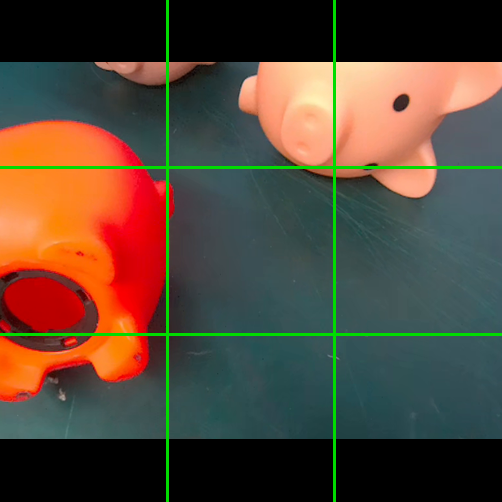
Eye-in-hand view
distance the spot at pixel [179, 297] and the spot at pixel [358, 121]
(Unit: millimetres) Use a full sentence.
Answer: The Euclidean distance from the spot at pixel [179, 297] to the spot at pixel [358, 121] measures 119 mm.
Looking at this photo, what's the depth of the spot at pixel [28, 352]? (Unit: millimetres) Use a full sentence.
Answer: The estimated depth of the spot at pixel [28, 352] from the camera is 163 mm.
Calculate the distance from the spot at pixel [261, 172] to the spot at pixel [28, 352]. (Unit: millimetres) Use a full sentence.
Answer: A straight line from the spot at pixel [261, 172] to the spot at pixel [28, 352] would be 180 mm long.
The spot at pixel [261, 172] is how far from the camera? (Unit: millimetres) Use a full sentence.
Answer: The camera sees the spot at pixel [261, 172] at a depth of 290 mm.
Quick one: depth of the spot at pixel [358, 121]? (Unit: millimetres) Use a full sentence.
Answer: The depth at the spot at pixel [358, 121] is 224 mm.
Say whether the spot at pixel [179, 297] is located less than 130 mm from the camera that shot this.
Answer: no
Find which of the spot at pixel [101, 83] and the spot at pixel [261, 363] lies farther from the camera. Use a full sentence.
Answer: Between the spot at pixel [101, 83] and the spot at pixel [261, 363], the one lying at greater depth is the spot at pixel [101, 83].
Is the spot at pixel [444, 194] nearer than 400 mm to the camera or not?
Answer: yes
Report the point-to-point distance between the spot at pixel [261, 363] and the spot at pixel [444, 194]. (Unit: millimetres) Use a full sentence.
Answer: The distance separating the spot at pixel [261, 363] and the spot at pixel [444, 194] is roughly 140 mm.
